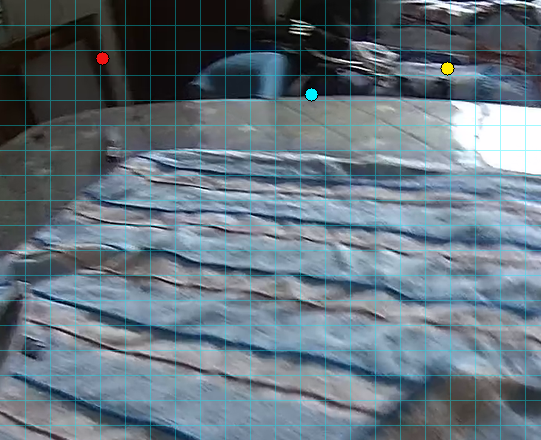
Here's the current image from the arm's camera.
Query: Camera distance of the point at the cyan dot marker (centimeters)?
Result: The point at the cyan dot marker sits about 176.9 cm away.
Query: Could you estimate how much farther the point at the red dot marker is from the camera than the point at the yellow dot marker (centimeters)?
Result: By about 126.0 cm.
